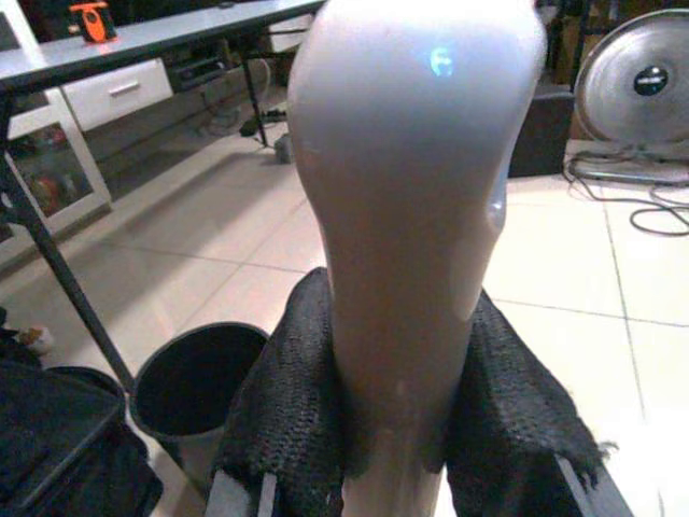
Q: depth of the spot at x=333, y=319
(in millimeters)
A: 63 millimeters
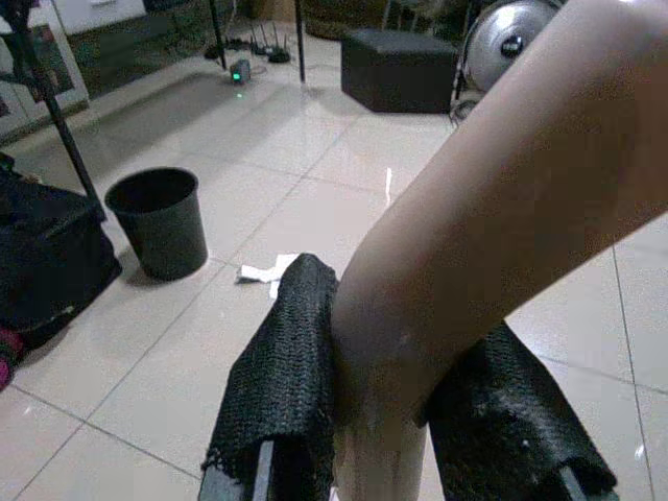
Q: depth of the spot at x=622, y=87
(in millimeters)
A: 66 millimeters
